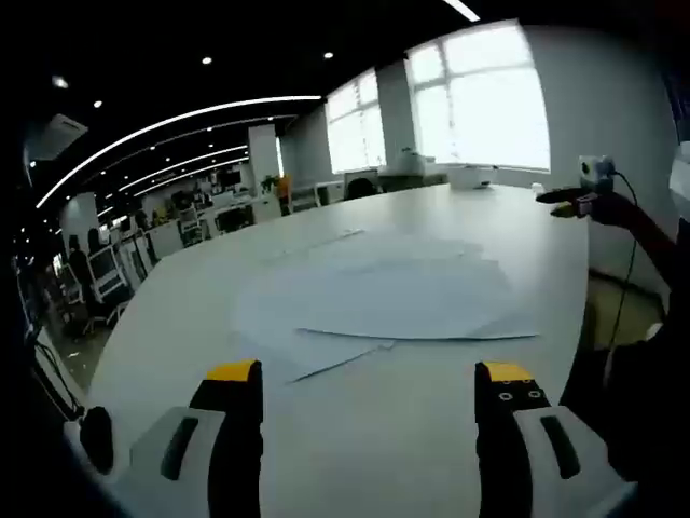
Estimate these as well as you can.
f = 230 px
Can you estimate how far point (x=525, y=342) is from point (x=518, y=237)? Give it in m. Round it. 0.37 metres
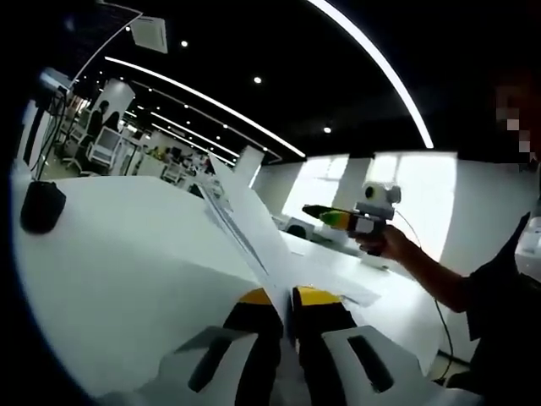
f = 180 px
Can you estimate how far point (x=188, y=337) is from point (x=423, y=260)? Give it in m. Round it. 0.43 metres
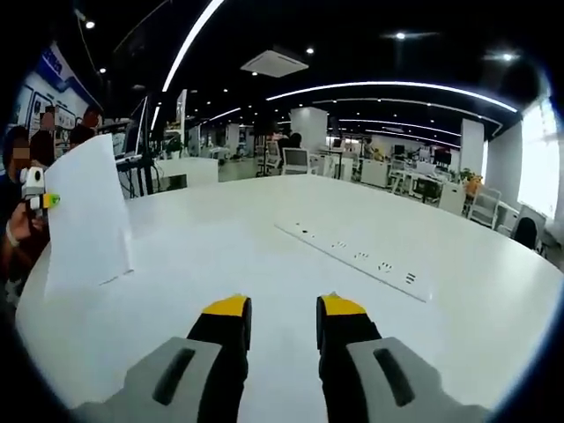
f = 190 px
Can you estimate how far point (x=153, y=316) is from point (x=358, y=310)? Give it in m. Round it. 0.19 metres
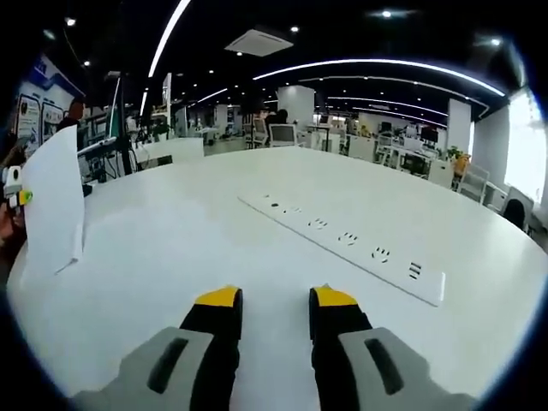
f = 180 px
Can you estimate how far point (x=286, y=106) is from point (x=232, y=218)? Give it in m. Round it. 5.01 metres
